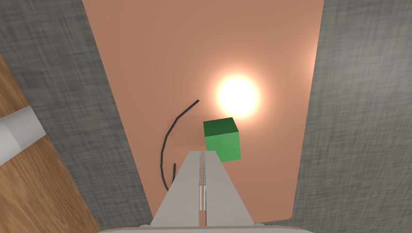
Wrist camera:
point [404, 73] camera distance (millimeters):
235
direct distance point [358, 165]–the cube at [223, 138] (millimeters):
247
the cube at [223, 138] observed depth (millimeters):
213
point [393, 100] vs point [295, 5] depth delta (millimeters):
55
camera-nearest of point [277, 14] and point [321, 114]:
point [277, 14]
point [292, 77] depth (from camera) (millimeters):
228
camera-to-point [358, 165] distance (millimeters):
297
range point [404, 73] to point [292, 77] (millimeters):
147
